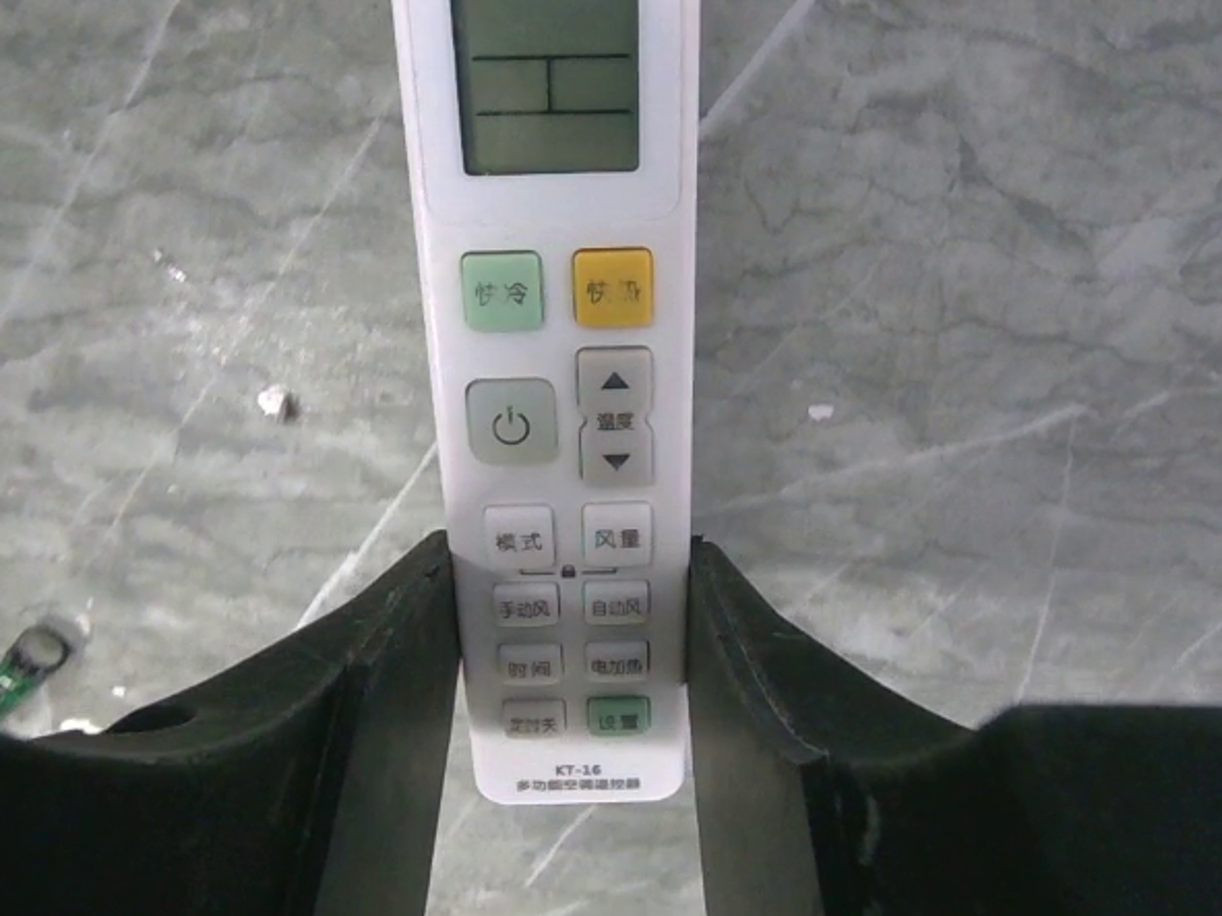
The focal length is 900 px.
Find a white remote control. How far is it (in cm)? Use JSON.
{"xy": [546, 34], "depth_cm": 10.3}
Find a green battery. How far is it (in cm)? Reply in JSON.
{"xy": [48, 644], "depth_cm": 18.2}
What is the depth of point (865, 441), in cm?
16.3
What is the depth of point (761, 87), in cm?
14.0
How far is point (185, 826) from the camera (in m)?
0.049
